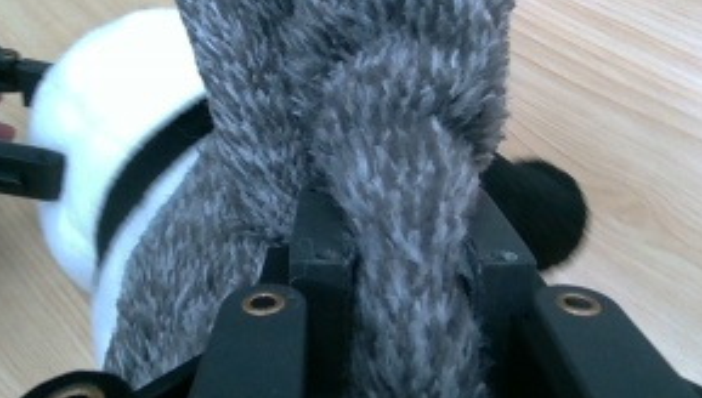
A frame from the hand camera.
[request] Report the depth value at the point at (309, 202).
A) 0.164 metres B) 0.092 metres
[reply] B) 0.092 metres
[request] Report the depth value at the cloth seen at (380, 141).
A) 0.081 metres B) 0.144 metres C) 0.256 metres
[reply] A) 0.081 metres
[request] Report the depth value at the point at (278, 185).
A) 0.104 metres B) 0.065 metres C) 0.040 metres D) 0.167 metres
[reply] A) 0.104 metres
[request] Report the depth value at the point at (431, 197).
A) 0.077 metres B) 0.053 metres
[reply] A) 0.077 metres
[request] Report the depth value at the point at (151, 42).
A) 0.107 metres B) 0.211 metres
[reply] B) 0.211 metres
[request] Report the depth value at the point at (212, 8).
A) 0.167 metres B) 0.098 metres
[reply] B) 0.098 metres
